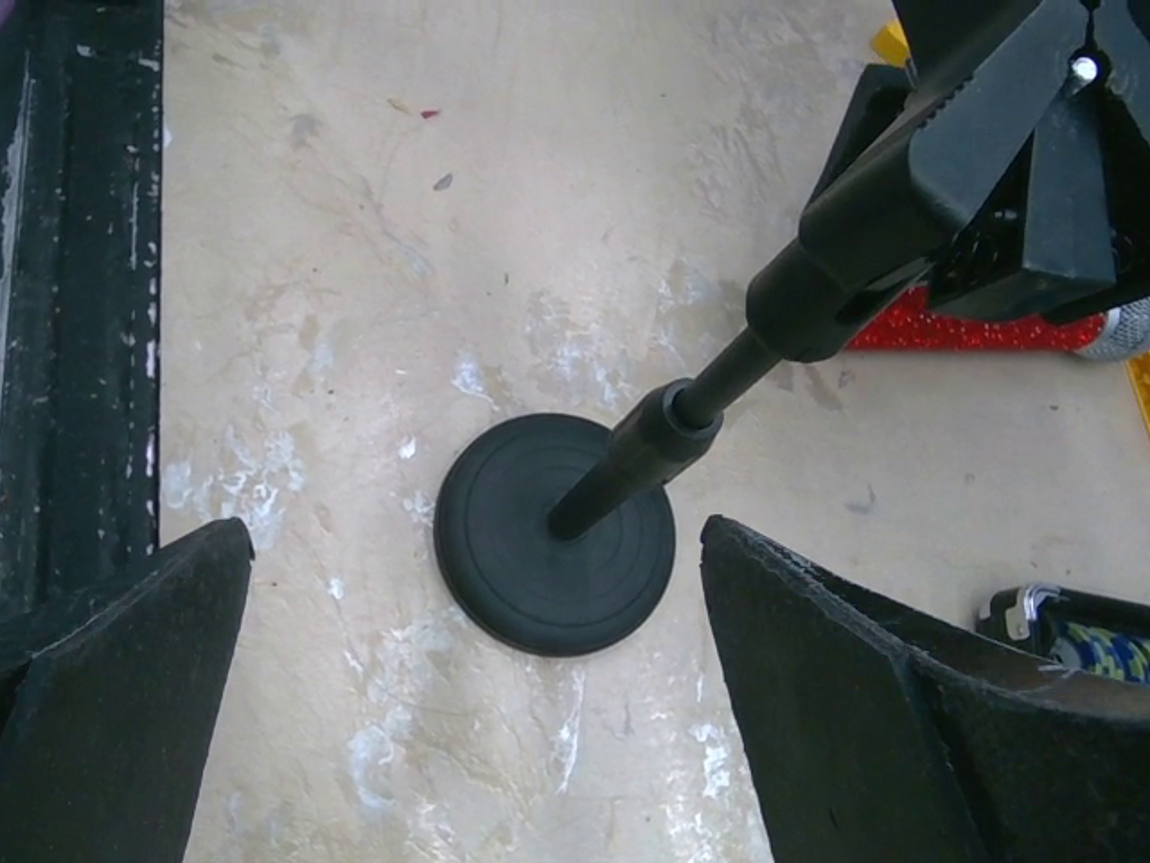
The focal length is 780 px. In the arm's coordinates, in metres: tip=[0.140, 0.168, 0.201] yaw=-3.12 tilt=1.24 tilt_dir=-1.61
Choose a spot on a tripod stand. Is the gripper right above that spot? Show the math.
Tripod stand: at (1023, 187)
Where the gripper would land: (394, 692)
Gap right in the picture: about 0.062 m
Gap up in the picture: about 0.036 m
Picture right, in the arm's axes = (cos(yaw), sin(yaw)) = (cos(-3.12), sin(-3.12)) = (-1.000, -0.022)
Picture up, in the arm's axes = (-sin(yaw), cos(yaw)) = (0.022, -1.000)
Move = gap right * picture right + gap up * picture up = 0.062 * (-1.000, -0.022) + 0.036 * (0.022, -1.000) = (-0.061, -0.037) m
Target = tip + move = (0.140, 0.168) + (-0.061, -0.037) = (0.079, 0.131) m
Length of the move = sqrt((-0.061)^2 + (-0.037)^2) = 0.071 m
Lined up (within 0.02 m)? 0.071 >= 0.02, so no
